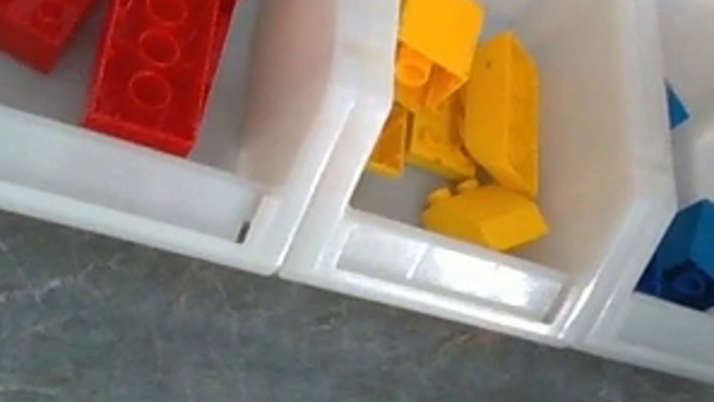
the yellow lego at (503, 87) length estimate (cm):
6.4
the yellow brick at (433, 131) depth from viewpoint (cm):
38.3
depth reading for the yellow lego at (503, 87) (cm):
38.0
